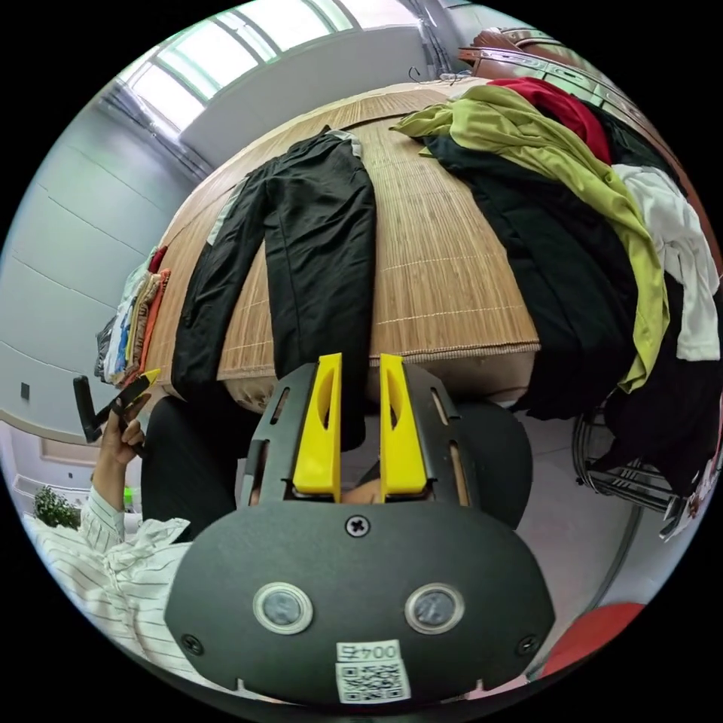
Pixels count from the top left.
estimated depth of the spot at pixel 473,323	188 mm
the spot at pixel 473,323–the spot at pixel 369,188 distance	273 mm
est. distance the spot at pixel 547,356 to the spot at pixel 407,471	198 mm
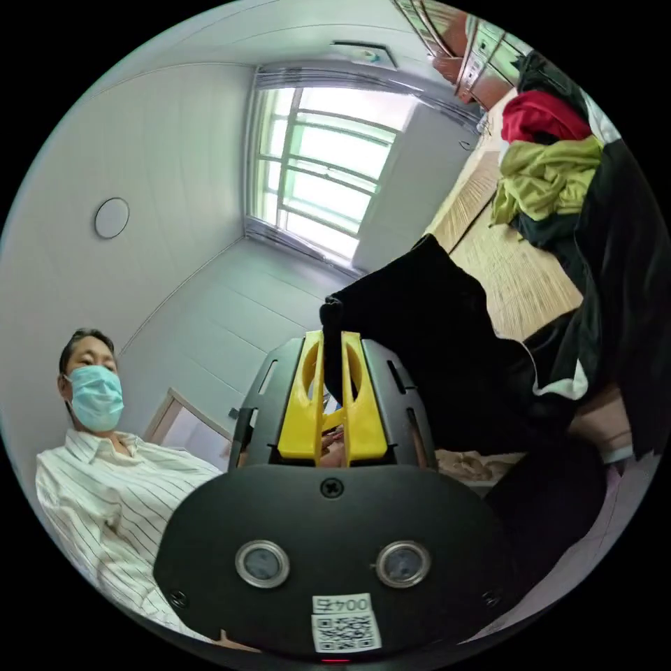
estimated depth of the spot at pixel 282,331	2595 mm
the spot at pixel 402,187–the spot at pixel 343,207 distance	963 mm
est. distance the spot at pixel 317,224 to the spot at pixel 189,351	2700 mm
